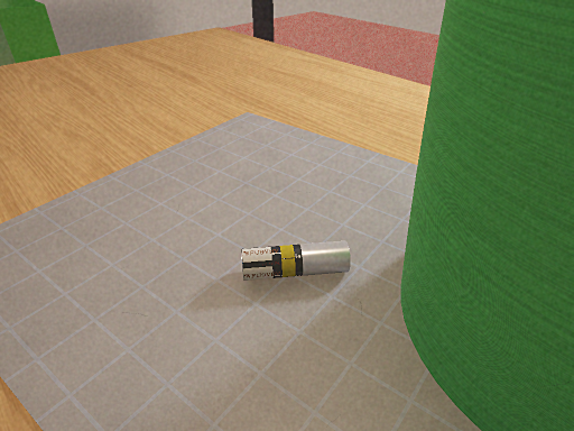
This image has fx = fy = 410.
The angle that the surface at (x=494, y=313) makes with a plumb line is 3°.
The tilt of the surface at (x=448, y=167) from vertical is 2°.
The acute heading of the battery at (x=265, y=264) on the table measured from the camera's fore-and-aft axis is 84°.
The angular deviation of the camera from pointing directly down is 54°.
